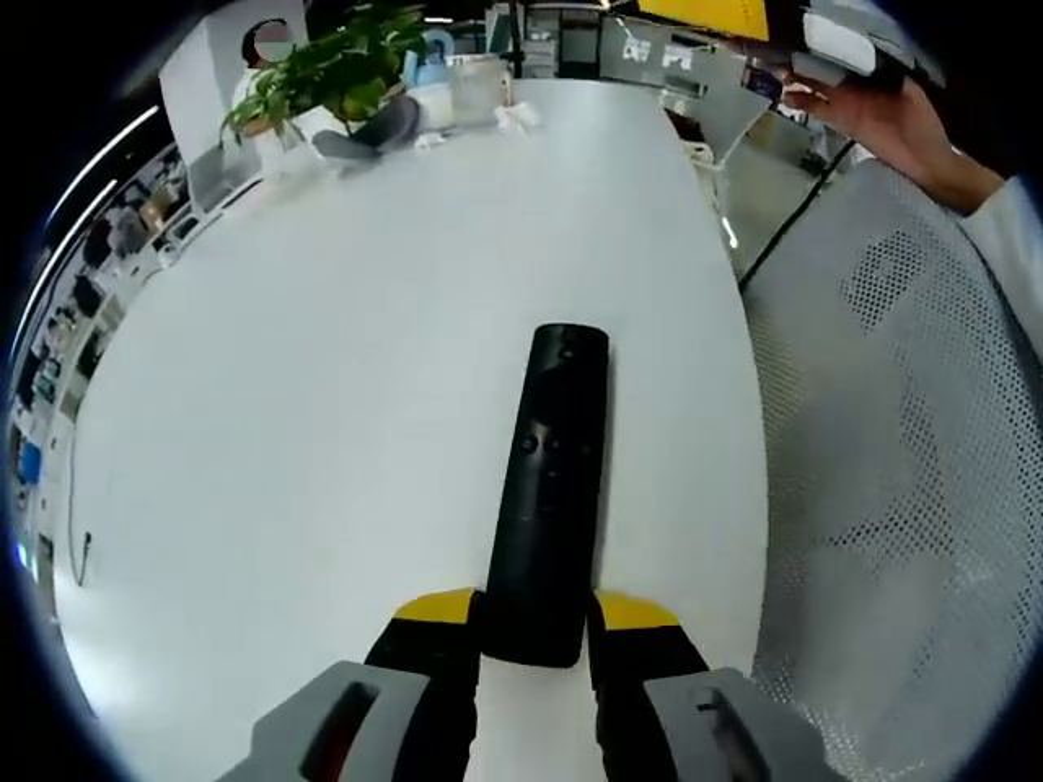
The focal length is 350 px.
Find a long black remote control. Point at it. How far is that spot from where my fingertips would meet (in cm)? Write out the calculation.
Where the fingertips would meet: pixel (533, 552), depth ≈ 12.4 cm
Long black remote control: pixel (533, 603), depth ≈ 10.1 cm
Ahead = object depth - fingertip depth = 10.1 - 12.4 = -2.3 cm
Right of the fingertips ≈ 0.1 cm
Down from the fingertips ≈ 1.0 cm
Straight-line distance = sqrt(ahead^2 + right^2 + down^2) = sqrt((-2.3)^2 + 0.1^2 + 1.0^2) = 2.5 cm
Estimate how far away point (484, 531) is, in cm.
13.6
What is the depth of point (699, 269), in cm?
21.1
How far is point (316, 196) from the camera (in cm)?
31.7
